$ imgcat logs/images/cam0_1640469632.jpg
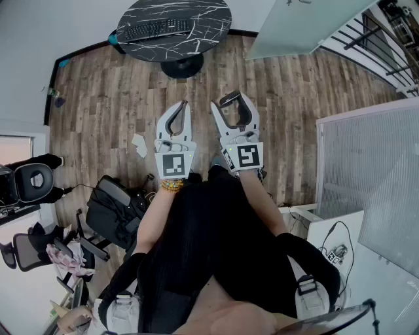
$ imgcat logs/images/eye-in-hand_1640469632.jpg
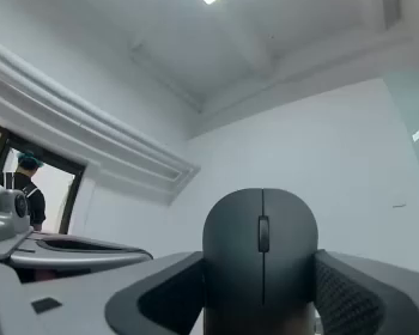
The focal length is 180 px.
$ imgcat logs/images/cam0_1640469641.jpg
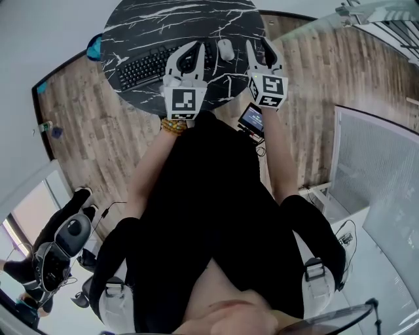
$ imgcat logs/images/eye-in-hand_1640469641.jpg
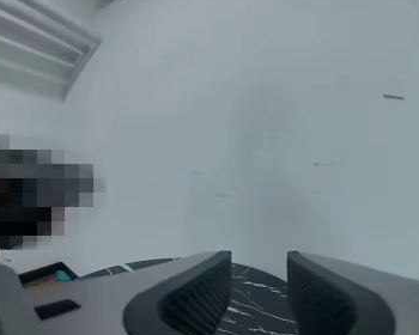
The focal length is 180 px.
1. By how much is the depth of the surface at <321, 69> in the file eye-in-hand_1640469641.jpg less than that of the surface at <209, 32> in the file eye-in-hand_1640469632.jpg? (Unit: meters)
1.34
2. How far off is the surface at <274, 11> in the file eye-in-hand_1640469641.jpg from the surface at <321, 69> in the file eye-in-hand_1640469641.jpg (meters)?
0.37
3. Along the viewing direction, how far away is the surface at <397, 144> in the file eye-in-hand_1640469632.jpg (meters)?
0.79
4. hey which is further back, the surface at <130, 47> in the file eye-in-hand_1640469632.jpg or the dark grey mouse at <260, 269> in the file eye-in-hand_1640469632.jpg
surface at <130, 47> in the file eye-in-hand_1640469632.jpg
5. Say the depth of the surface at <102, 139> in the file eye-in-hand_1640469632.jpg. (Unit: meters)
1.74
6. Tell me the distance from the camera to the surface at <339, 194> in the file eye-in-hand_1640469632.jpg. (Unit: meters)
0.99
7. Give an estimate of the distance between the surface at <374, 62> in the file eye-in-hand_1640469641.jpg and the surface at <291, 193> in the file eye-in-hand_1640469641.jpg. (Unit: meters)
0.61
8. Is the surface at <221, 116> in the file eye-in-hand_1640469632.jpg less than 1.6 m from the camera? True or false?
False.
